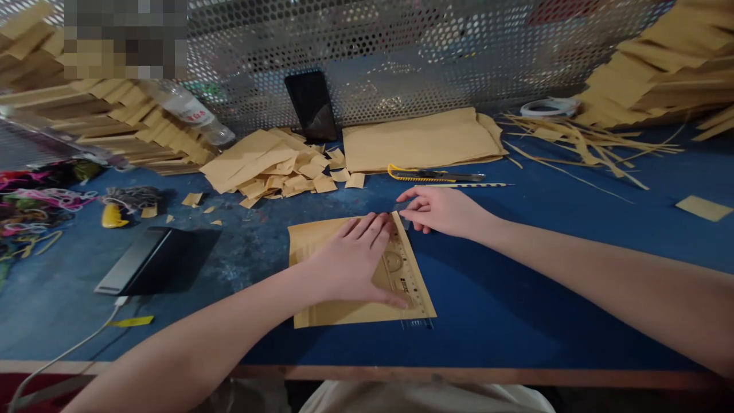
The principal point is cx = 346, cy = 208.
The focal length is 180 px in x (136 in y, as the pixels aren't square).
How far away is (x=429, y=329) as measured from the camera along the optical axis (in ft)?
0.694

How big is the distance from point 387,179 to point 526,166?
24.7 centimetres

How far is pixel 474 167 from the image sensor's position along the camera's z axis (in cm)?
33.6

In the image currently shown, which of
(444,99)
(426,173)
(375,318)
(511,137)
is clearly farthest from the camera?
(444,99)

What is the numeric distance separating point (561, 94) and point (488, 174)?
1.126 feet

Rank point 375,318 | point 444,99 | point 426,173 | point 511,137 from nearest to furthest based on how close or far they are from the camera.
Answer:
point 375,318 < point 426,173 < point 511,137 < point 444,99

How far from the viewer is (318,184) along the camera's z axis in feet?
1.187

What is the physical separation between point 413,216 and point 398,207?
0.046m

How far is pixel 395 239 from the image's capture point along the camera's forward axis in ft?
0.927

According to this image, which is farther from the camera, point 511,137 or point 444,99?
point 444,99

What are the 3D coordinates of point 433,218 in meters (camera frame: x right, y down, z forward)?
(0.119, 0.018, 0.249)

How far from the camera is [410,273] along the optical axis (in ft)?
0.825

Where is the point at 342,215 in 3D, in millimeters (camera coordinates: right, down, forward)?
(-7, 15, 323)

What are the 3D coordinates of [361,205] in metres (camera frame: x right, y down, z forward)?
(0.027, -0.008, 0.329)

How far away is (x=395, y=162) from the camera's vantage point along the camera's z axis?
1.210 feet

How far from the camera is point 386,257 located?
0.269 m

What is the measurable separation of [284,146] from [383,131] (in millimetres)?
235

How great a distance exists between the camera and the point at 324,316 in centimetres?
23.9

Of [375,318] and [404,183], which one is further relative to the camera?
[404,183]

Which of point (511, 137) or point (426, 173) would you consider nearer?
point (426, 173)

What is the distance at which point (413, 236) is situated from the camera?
0.911 feet

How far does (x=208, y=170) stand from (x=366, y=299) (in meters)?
0.439

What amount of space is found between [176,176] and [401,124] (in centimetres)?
58.0
